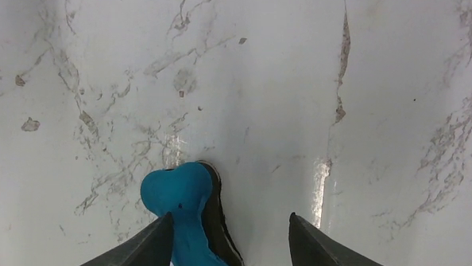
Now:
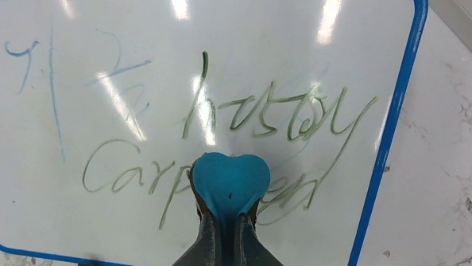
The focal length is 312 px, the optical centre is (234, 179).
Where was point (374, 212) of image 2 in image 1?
out of view
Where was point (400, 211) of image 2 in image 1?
out of view
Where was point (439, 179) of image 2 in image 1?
out of view
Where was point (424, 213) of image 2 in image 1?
out of view
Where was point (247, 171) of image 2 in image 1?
moved
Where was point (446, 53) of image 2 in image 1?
out of view
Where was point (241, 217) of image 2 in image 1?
on the gripper
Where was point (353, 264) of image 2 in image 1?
out of view
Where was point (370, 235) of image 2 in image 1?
out of view
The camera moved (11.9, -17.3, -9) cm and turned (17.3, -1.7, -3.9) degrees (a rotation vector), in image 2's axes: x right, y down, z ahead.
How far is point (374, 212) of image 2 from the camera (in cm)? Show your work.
Match in image 1: out of view, so can't triangulate
Depth by eye ≈ 26.8 cm
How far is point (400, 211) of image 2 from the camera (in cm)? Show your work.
Match in image 1: out of view, so can't triangulate
Depth by eye ≈ 26.6 cm
